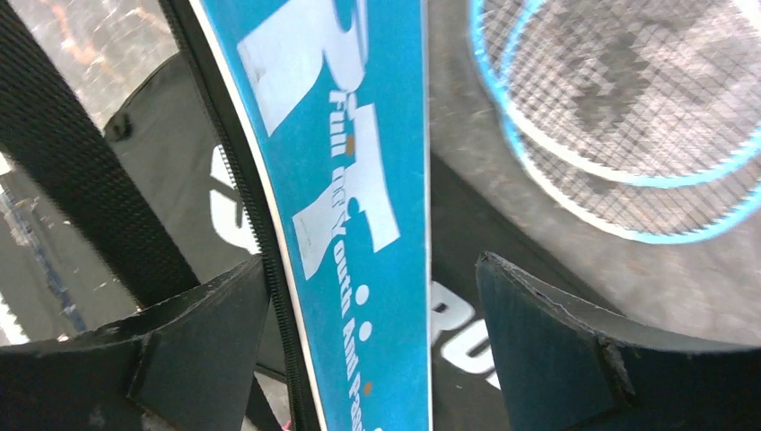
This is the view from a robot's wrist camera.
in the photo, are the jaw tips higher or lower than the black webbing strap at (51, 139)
lower

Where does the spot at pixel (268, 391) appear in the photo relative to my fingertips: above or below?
below

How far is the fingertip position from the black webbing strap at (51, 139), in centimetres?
10.2

